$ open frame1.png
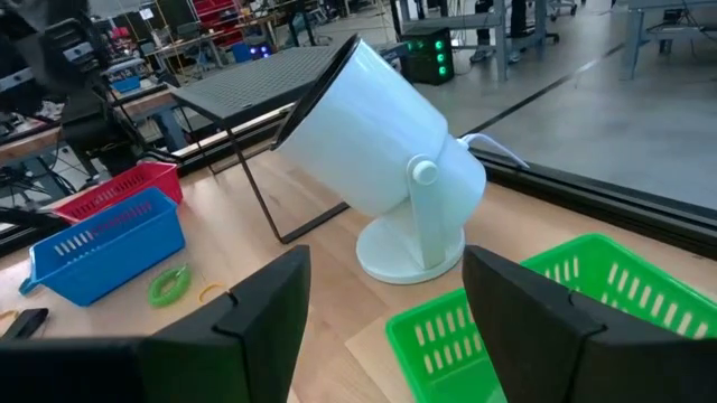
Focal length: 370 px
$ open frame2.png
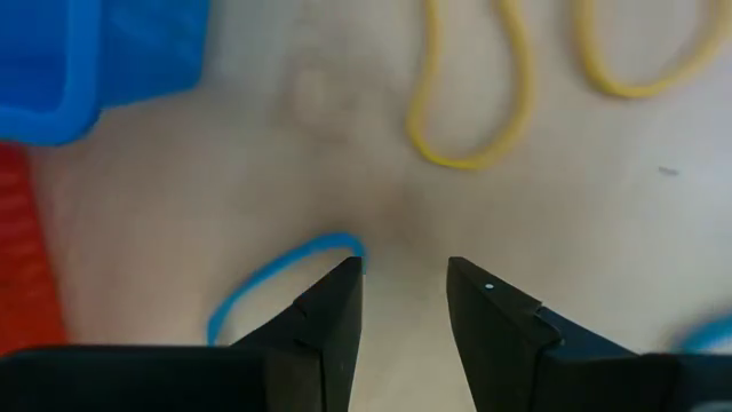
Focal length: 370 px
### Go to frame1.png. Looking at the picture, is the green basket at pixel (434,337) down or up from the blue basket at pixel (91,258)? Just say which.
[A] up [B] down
B

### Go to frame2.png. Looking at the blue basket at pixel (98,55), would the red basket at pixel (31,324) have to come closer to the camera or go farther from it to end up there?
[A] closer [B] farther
A

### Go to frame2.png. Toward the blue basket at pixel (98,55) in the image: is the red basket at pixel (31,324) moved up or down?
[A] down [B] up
B

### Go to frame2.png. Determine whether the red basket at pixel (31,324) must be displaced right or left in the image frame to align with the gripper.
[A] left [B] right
B

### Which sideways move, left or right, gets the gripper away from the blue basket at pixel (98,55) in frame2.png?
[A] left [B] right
B

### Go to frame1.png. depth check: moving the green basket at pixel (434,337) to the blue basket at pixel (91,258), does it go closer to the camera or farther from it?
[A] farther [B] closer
A

